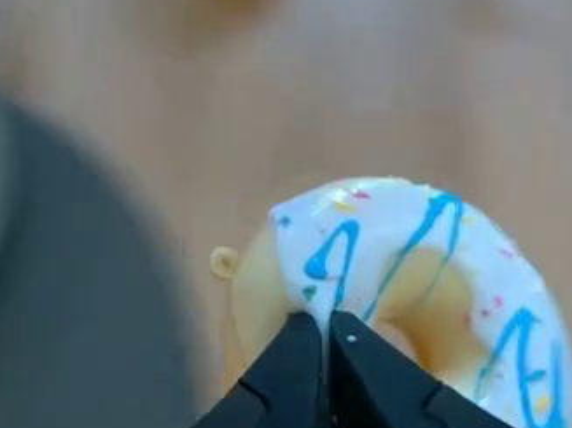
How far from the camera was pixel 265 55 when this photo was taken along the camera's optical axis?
31.6 cm

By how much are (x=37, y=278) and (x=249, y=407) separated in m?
0.211

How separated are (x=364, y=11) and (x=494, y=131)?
4.04 inches

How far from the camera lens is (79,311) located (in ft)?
0.800

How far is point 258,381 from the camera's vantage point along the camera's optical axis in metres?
0.074

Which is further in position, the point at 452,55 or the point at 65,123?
the point at 452,55

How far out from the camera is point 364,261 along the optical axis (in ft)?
0.377

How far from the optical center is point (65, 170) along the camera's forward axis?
273mm

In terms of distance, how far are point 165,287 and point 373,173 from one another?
4.65 inches

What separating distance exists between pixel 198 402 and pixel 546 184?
20.6cm

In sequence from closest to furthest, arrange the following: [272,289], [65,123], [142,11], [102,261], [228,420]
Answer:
[228,420]
[272,289]
[102,261]
[65,123]
[142,11]

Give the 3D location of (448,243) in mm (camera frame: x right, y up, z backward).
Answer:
(35, -7, -124)

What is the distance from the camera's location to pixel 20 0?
316 millimetres

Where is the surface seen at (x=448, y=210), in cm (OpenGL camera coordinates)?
(3.6, 0.1, -12.9)

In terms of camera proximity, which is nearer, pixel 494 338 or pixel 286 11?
pixel 494 338

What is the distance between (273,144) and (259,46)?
0.063m

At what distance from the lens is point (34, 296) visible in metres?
0.245

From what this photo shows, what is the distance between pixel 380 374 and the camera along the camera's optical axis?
0.077m

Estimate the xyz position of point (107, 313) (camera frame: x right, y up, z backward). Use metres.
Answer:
(-0.079, -0.044, -0.245)

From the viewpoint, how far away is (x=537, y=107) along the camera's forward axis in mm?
318

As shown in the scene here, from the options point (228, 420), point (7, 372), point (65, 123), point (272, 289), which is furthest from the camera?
point (65, 123)

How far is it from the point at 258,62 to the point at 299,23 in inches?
1.47
